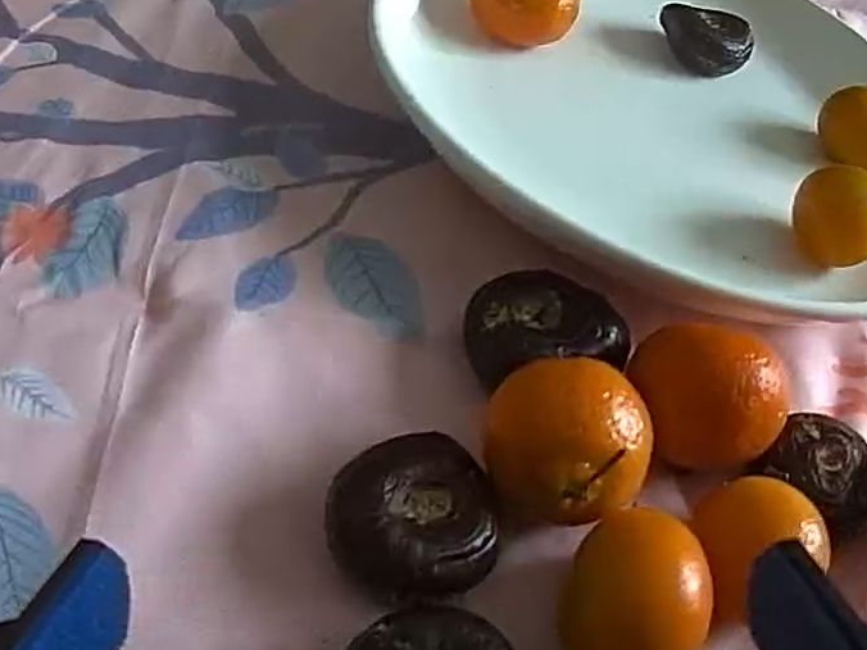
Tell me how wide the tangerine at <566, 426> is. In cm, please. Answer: 3.8 cm
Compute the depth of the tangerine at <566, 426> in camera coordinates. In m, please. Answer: 0.170 m
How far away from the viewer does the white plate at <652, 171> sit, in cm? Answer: 27.8 cm
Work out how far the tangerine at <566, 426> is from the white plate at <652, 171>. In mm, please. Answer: 142 mm
